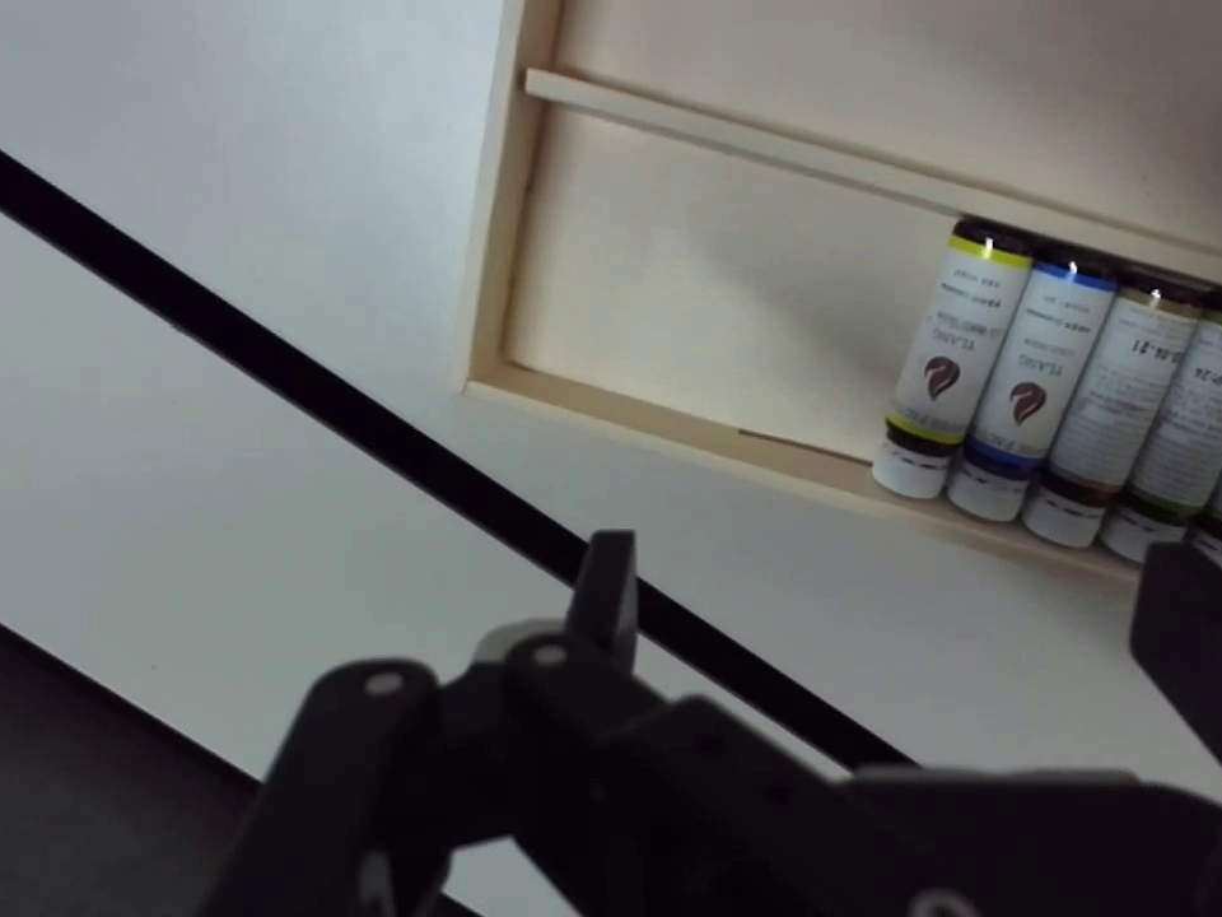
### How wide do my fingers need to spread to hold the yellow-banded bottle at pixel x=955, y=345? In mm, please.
23

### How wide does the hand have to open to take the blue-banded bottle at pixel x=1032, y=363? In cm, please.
2.3

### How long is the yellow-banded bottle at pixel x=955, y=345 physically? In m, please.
0.077

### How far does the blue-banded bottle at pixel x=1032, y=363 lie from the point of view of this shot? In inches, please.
10.3

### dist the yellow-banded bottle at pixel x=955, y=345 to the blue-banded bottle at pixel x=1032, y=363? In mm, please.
22

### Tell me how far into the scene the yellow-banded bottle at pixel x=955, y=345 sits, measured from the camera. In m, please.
0.261

